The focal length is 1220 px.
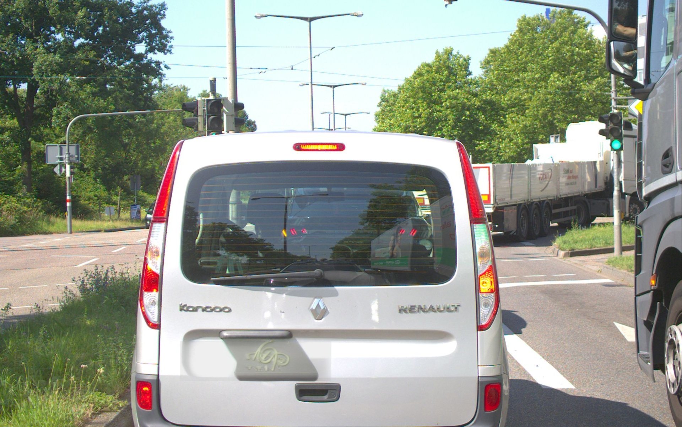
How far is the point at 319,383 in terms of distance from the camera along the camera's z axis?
5294mm

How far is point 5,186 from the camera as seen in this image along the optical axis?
192 feet

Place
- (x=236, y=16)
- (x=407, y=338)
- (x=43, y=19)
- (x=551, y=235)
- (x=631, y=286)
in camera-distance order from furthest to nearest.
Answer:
1. (x=43, y=19)
2. (x=551, y=235)
3. (x=236, y=16)
4. (x=631, y=286)
5. (x=407, y=338)

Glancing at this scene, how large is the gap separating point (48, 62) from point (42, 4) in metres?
4.00

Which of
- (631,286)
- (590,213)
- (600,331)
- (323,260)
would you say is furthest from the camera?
(590,213)

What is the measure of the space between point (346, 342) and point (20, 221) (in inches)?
1995

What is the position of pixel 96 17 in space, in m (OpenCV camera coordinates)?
(-13.74, -10.76, 69.08)

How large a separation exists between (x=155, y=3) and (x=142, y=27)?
1.68 meters

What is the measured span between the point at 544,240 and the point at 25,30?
46.7 metres

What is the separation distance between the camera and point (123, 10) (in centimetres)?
7327

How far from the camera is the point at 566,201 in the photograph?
39801 mm

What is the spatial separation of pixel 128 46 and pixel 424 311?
7003cm

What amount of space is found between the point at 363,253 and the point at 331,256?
2.19 feet

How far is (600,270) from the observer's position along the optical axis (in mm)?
23659

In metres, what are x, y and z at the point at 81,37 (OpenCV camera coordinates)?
(-15.19, -10.09, 71.99)

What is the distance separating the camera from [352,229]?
5.26m

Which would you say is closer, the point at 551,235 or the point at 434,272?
the point at 434,272

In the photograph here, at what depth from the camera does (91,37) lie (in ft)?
253

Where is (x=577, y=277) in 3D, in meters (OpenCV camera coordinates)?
(4.32, 1.22, 22.01)

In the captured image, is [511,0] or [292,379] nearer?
[292,379]

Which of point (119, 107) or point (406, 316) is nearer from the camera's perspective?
point (406, 316)

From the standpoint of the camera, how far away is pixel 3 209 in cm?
5442

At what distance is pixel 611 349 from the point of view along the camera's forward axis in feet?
39.7
